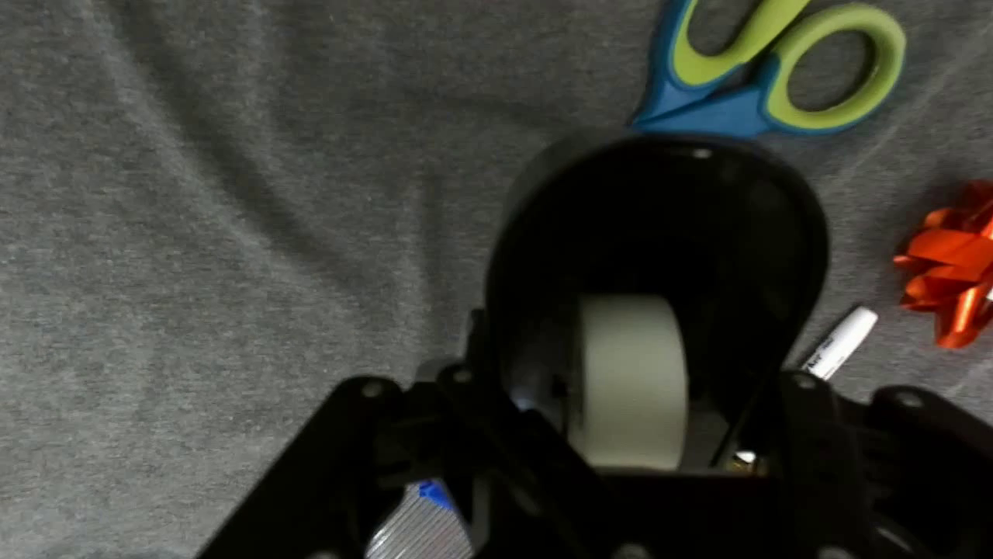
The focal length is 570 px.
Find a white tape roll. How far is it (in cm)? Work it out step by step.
Location: (629, 421)
Opposite edges: (581, 377), (687, 387)
Size in pixels = sqrt((687 - 581)^2 + (387 - 377)^2) = 106 px
Real size ≈ 2.1 cm
Distance = focal length * real size / size in pixels = 570 * 2.1 / 106 = 11.3 cm
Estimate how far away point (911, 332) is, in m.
0.26
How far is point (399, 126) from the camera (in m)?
0.20
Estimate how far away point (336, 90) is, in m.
0.20
